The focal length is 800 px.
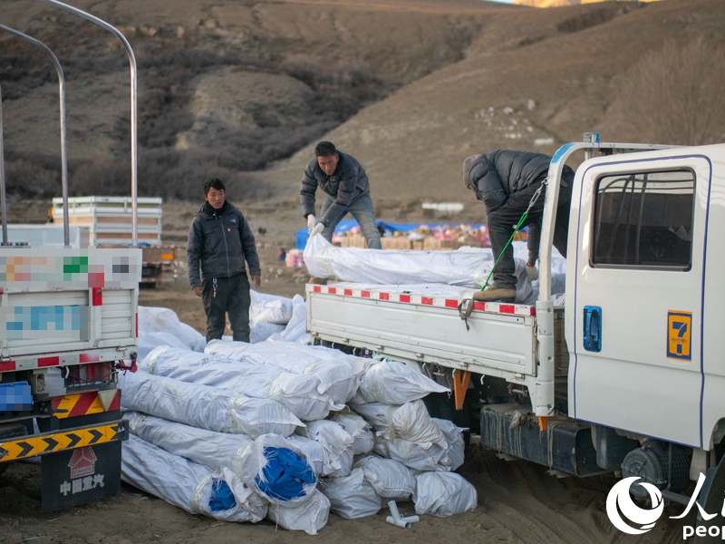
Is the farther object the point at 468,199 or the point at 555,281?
the point at 468,199

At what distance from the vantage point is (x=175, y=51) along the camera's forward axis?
64212 mm

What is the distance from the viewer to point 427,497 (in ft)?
16.8

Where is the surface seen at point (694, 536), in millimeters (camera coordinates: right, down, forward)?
(1739, 1384, 4155)

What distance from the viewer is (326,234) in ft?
26.7

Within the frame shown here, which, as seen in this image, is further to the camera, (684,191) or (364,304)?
(364,304)

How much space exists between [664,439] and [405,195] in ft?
109

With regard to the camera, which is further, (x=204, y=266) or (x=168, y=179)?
(x=168, y=179)

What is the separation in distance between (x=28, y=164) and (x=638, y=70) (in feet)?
104

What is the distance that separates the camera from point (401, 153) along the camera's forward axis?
43.0 meters

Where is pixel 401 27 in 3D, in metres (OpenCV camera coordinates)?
(3.88, -24.03, 78.68)

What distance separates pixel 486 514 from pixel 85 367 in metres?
2.67

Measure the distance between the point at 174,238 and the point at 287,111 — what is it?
35.0 metres

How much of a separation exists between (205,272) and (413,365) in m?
2.95

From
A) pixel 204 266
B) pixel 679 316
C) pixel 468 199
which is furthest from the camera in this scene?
pixel 468 199

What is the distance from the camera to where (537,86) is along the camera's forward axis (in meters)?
48.3

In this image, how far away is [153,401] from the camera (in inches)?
226

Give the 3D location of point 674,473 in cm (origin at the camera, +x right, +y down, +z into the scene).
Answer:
(167, 108, 426)

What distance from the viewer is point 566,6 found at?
77526 millimetres

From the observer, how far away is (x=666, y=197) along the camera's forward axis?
4286 mm

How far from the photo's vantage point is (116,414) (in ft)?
16.5

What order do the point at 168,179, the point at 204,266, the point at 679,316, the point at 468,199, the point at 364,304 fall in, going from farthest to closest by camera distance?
the point at 168,179 > the point at 468,199 > the point at 204,266 > the point at 364,304 > the point at 679,316

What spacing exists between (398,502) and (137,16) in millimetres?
69550
